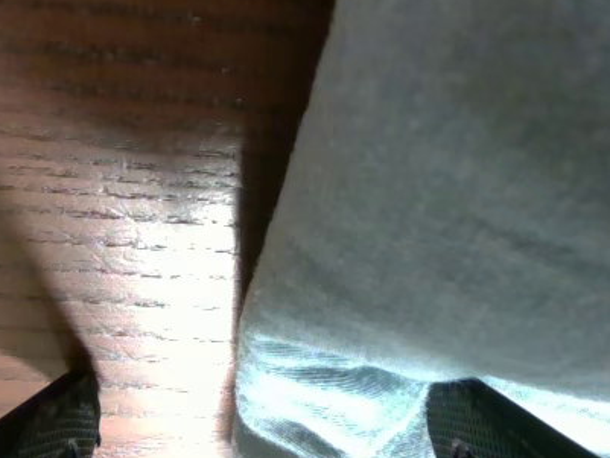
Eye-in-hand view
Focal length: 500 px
* **point (x=195, y=69) depth (from camera):** 2in
* **point (x=270, y=350) distance from lens:** 3in
* **point (x=195, y=69) distance from point (x=117, y=235):** 1in
* **which nearer point (x=552, y=154) vs point (x=364, y=437):** point (x=552, y=154)
* **distance camera to point (x=447, y=282):** 3in
* **point (x=117, y=235) depth value:** 3in
* **point (x=212, y=194) range from camera:** 3in
* **straight-line distance point (x=447, y=282) to point (x=552, y=154):** 1in
